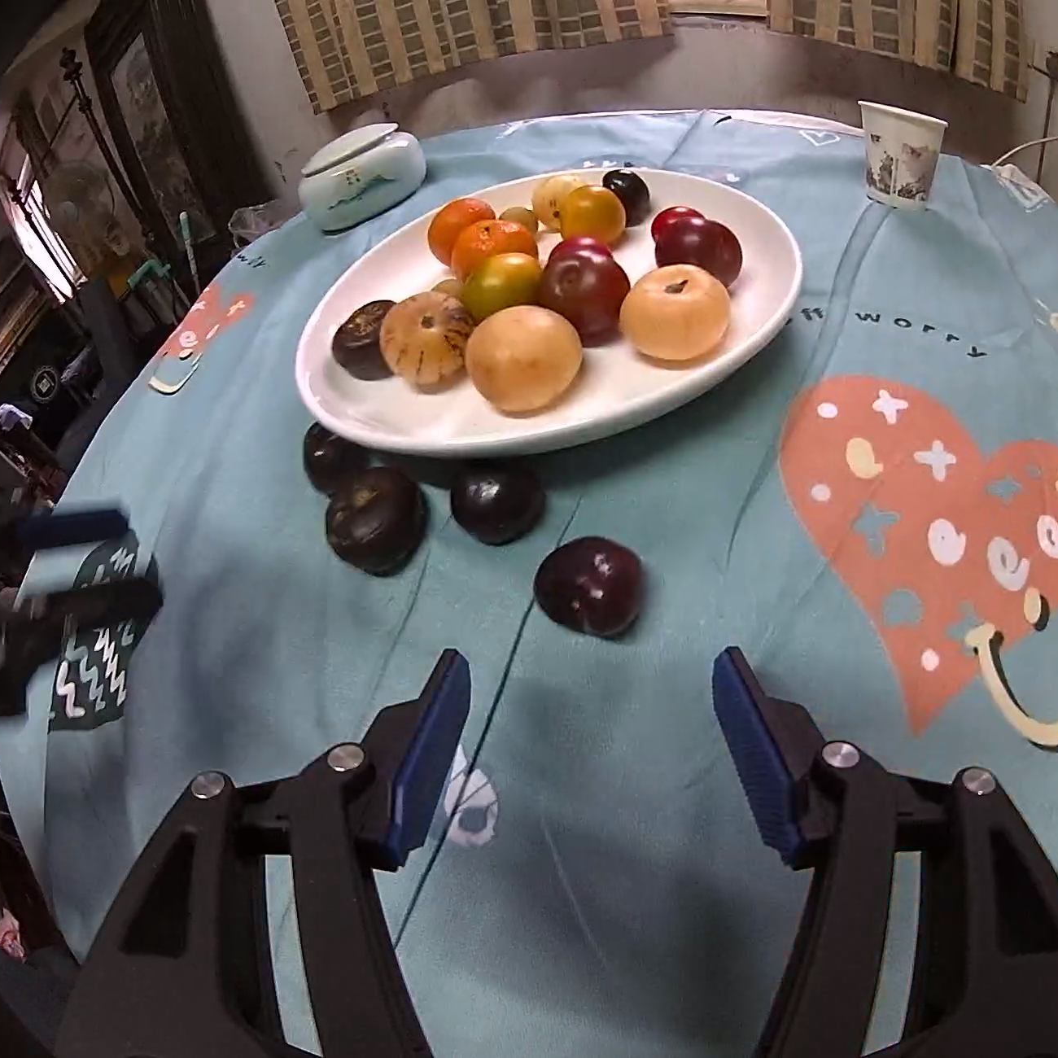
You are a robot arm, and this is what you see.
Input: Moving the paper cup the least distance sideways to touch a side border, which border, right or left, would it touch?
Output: right
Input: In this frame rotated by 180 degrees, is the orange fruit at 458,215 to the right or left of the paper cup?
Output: right
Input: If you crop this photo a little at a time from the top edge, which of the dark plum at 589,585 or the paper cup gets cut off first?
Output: the paper cup
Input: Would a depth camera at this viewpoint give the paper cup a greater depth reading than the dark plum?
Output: yes
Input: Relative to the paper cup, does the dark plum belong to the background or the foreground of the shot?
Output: the foreground
